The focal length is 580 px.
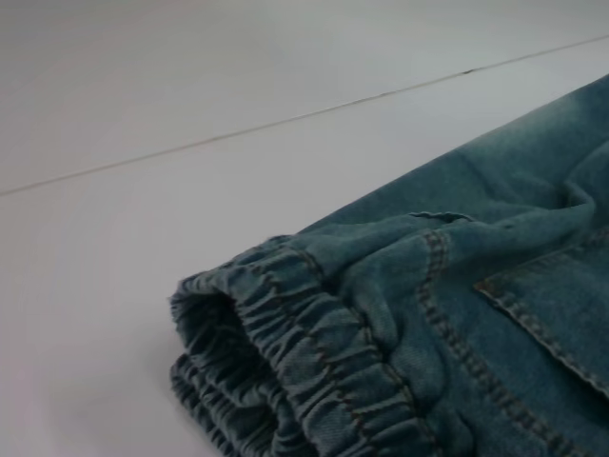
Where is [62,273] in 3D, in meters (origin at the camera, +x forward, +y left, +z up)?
(0.327, 0.132, -0.023)

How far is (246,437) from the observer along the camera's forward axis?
9.11 inches

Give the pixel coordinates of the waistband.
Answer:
(314, 363)

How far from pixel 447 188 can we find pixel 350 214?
0.076 m

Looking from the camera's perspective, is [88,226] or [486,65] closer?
[88,226]

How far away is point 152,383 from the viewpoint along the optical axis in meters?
0.265

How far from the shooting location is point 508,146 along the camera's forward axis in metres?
0.411

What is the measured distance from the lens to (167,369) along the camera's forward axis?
0.892 feet

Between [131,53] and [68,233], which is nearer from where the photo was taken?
[68,233]

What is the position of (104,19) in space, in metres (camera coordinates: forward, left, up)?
(0.719, 0.238, 0.261)

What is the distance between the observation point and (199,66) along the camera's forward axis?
597 millimetres

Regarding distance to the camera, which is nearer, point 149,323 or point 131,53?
point 149,323

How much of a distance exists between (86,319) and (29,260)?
6.6cm

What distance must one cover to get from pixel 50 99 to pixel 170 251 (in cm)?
26.2

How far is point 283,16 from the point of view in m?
0.749

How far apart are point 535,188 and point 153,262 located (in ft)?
0.812

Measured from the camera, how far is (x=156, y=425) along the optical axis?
0.812 ft

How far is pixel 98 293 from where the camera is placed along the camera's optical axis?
313 mm
